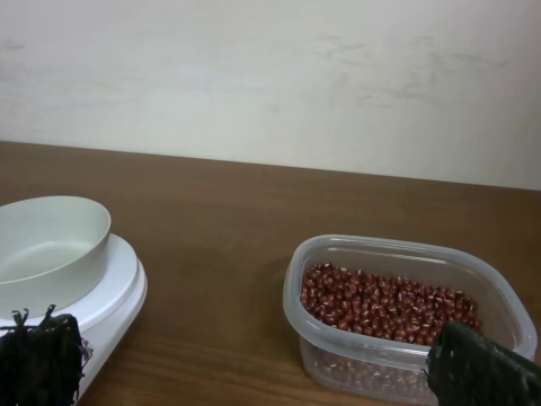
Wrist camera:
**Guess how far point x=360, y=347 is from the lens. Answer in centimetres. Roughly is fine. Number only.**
22

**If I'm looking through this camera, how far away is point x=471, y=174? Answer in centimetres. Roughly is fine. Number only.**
59

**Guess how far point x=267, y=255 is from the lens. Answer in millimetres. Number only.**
411

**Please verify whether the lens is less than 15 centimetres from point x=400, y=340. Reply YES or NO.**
NO

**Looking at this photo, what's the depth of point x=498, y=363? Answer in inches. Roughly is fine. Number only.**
3

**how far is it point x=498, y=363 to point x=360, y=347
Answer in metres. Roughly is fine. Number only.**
0.16

